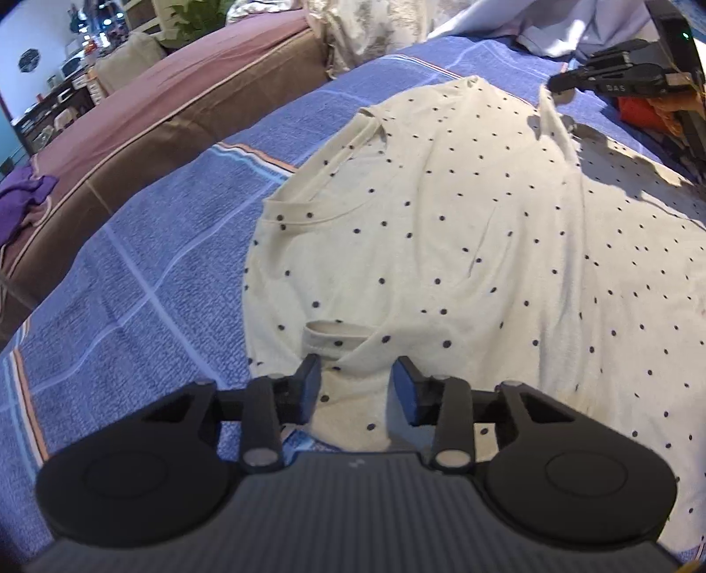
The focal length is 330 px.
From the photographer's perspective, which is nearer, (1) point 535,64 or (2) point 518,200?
(2) point 518,200

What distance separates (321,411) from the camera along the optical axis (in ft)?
0.510

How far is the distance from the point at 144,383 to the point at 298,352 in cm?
11.0

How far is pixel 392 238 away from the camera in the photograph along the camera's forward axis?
0.704 feet

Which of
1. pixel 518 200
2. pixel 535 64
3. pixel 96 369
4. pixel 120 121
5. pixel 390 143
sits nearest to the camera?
pixel 96 369

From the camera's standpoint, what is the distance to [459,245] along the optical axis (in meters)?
0.211

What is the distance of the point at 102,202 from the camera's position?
0.469 m

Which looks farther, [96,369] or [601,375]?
[96,369]

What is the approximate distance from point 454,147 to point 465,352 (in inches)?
8.06

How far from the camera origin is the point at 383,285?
196 millimetres

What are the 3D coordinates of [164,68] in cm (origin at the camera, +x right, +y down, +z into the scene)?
(-59.1, -66.9, 73.0)

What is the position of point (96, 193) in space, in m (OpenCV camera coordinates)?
(-0.480, -0.165, 0.453)

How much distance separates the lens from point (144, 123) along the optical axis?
51.2cm

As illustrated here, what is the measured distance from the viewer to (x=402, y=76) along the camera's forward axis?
382 millimetres

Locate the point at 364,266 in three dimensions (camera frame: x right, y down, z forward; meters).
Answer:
(0.006, -0.010, 0.204)

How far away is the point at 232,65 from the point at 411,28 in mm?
481

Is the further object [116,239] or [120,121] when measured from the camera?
[120,121]

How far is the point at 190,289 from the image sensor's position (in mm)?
213

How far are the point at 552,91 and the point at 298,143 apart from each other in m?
0.286

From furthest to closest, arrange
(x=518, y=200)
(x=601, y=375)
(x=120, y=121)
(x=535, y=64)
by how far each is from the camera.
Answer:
(x=120, y=121)
(x=535, y=64)
(x=518, y=200)
(x=601, y=375)

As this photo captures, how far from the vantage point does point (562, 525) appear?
1.36 inches

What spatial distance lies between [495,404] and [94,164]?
69.9cm

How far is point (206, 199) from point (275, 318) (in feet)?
0.479
